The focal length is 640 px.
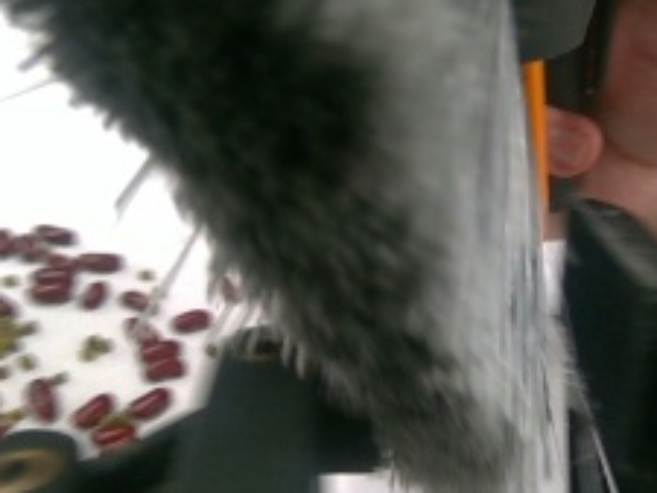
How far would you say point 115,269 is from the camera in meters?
0.288

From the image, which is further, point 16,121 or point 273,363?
point 16,121

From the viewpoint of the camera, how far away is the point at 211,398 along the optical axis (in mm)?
72

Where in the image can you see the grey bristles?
[334,153]

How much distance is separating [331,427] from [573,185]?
0.461 ft

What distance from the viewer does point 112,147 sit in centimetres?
36.6

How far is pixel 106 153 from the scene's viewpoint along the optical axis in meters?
0.361

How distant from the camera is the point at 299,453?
6.3cm

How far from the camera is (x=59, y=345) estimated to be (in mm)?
251

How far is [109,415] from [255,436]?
0.183 metres

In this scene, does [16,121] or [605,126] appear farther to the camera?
[16,121]

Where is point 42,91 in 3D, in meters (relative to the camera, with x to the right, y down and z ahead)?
(-0.166, -0.091, 0.396)

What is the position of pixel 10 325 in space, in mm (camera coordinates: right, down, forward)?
(-117, 29, 253)

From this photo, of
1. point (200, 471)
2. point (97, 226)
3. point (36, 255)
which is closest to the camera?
point (200, 471)

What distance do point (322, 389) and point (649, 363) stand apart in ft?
0.128

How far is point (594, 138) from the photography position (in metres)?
0.167

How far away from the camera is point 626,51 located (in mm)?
162
